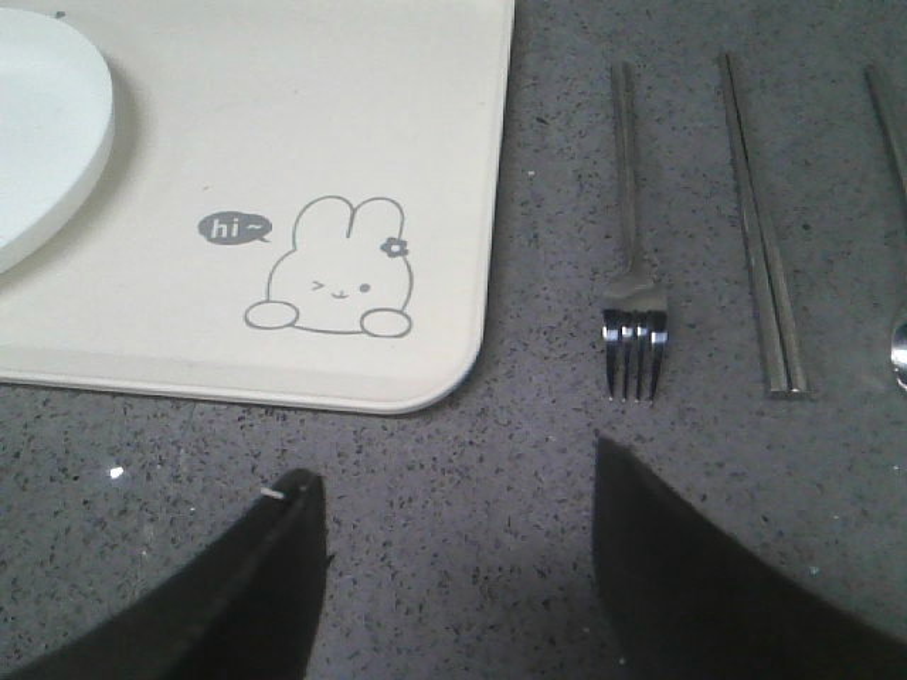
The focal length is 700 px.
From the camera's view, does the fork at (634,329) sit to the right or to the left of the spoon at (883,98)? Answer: left
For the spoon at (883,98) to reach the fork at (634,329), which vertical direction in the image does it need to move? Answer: down
